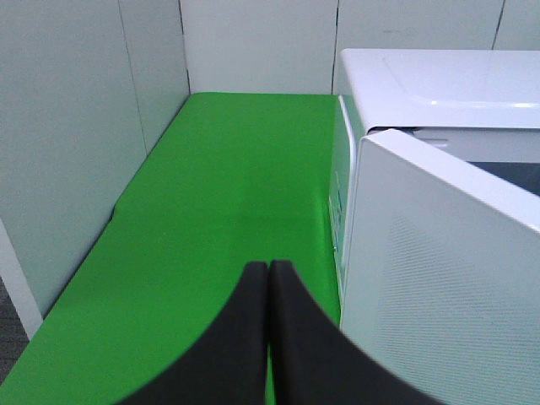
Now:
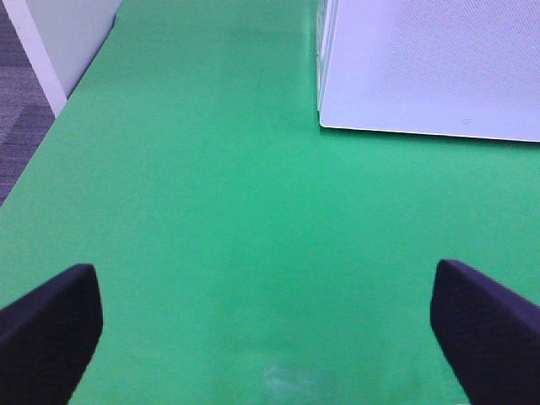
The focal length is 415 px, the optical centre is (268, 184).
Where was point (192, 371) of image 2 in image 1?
out of view
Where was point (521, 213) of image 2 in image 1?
out of view
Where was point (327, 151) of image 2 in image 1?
hidden
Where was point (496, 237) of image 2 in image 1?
out of view
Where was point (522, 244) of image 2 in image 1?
out of view
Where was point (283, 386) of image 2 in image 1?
out of view
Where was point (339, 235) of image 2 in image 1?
out of view
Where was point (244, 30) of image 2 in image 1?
[250, 218]
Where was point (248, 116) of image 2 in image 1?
hidden
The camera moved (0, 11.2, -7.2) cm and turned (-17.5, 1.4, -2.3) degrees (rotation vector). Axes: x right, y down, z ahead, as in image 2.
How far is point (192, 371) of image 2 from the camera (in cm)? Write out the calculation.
Match in image 1: out of view, so can't triangulate
Estimated depth ≈ 34.7 cm
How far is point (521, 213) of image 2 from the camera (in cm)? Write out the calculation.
Match in image 1: out of view, so can't triangulate
Estimated depth ≈ 45.7 cm
